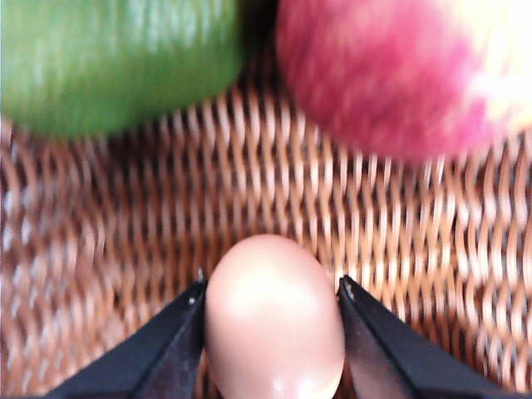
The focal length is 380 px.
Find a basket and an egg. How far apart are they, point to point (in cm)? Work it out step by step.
Basket: pixel (115, 222), depth ≈ 13.6 cm
Egg: pixel (274, 330), depth ≈ 9.7 cm
Gap in the image plane ≈ 6.3 cm
Depth gap = 13.6 - 9.7 = 3.9 cm
Total distance = sqrt(gap in the image plane^2 + depth gap^2) = sqrt(6.3^2 + 3.9^2) = 7.4 cm
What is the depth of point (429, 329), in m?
0.150
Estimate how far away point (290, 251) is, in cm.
10.8
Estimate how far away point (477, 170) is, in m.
0.131
